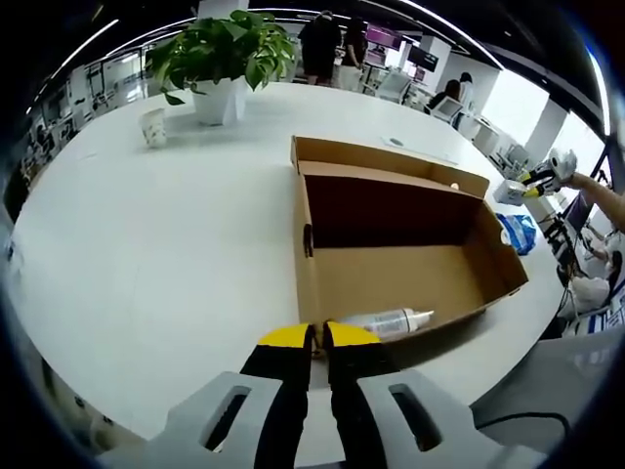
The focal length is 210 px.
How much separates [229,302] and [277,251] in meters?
0.083

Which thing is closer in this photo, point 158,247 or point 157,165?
point 158,247

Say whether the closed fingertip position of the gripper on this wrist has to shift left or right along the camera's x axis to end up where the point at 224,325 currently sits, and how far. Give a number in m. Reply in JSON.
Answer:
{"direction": "left", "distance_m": 0.094}

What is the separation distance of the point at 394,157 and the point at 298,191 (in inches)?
9.82

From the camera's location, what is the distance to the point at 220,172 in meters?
0.313

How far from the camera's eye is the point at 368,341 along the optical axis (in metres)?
0.084

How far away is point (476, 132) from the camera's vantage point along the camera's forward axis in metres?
3.417

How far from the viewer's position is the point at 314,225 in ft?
0.785

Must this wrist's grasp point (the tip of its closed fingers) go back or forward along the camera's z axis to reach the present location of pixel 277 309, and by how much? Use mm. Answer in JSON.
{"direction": "forward", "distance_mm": 75}

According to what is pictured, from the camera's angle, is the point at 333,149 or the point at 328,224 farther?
the point at 333,149

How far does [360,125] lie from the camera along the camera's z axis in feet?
1.791

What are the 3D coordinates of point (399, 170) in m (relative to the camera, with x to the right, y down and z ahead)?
(0.157, -0.122, 0.372)

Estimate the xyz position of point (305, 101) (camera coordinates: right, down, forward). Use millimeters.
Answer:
(-52, -463, 622)

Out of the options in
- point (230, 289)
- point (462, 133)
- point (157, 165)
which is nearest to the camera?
point (230, 289)

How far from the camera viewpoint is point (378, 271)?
0.794 ft

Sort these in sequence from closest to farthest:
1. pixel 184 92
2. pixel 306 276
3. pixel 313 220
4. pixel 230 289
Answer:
pixel 306 276 < pixel 230 289 < pixel 313 220 < pixel 184 92

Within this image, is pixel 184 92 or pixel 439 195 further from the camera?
pixel 184 92

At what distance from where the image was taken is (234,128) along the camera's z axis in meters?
0.423

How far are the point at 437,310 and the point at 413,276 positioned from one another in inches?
2.24

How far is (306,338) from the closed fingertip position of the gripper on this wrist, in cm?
3.3

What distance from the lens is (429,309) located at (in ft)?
0.721

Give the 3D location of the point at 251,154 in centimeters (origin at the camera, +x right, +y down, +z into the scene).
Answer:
(-13.0, -14.7, 35.7)

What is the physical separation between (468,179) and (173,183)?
51.3cm

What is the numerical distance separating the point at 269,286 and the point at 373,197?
15.1 cm

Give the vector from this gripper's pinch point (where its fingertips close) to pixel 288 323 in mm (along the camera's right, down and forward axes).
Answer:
(-29, 41, 68)

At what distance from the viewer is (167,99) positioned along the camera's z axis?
1.123ft

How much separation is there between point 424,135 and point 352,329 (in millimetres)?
782
